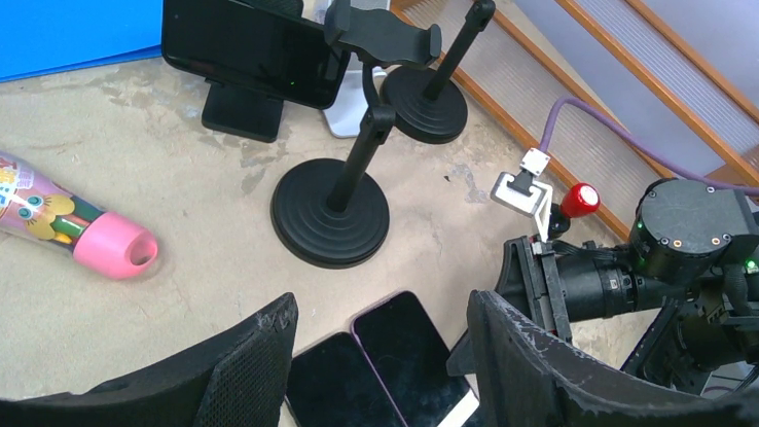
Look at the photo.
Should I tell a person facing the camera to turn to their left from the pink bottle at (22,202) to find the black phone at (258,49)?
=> Yes.
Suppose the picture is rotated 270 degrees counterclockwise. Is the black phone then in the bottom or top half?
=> Top.
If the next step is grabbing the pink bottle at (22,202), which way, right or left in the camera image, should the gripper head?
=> Left.
